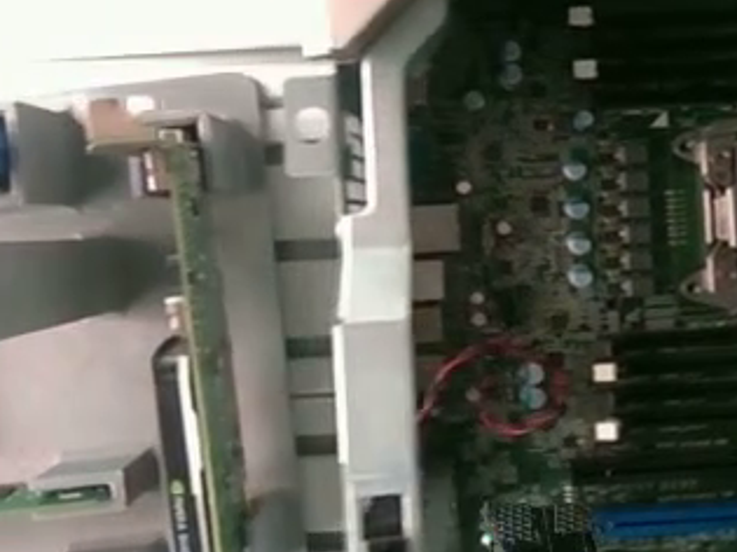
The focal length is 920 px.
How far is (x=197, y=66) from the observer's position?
0.385m

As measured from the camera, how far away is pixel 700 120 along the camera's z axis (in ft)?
1.126

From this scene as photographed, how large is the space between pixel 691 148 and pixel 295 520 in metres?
0.218

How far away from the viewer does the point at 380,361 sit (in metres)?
0.212

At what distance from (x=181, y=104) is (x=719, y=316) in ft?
0.755

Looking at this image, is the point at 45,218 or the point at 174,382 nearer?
the point at 174,382

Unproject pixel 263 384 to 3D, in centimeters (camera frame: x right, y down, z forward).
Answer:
(-4.1, 4.3, 38.5)

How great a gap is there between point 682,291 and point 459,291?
0.284 feet

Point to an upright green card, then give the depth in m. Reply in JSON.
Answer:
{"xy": [195, 373], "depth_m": 0.307}

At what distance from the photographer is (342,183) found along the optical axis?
0.747 feet

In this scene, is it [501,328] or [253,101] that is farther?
[253,101]

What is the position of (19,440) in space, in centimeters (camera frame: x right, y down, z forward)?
(-13.7, 6.4, 39.4)

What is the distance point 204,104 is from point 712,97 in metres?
0.203

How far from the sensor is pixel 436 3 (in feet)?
0.728

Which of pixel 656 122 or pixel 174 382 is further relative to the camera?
pixel 656 122

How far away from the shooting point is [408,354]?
0.694ft

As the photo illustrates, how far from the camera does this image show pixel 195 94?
380 millimetres

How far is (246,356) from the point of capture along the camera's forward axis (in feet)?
1.260
